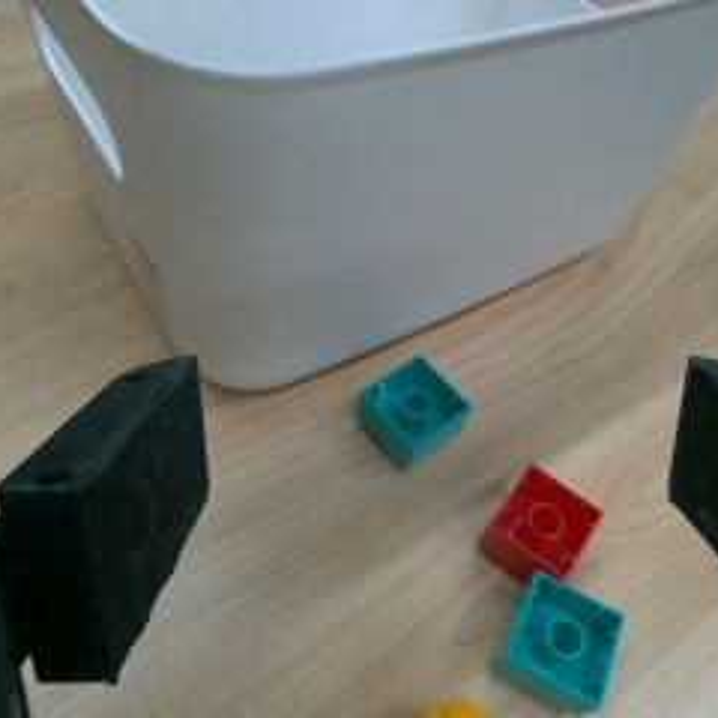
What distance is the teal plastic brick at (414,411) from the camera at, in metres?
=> 0.26
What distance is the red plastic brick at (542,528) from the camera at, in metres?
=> 0.24
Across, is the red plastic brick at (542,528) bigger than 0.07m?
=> Nope.
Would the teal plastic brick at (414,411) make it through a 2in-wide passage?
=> Yep.
